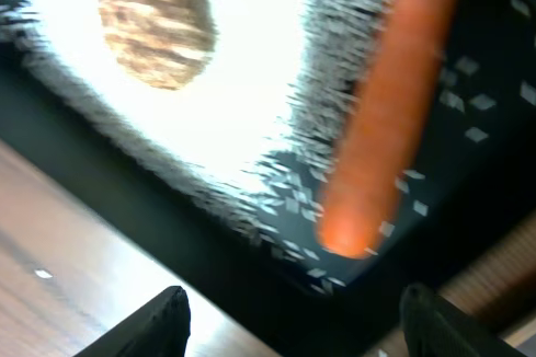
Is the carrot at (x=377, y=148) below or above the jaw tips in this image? Above.
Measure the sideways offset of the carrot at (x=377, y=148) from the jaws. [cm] 3.2 right
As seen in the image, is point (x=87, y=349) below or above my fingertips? Below.
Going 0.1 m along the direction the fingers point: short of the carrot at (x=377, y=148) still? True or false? False.
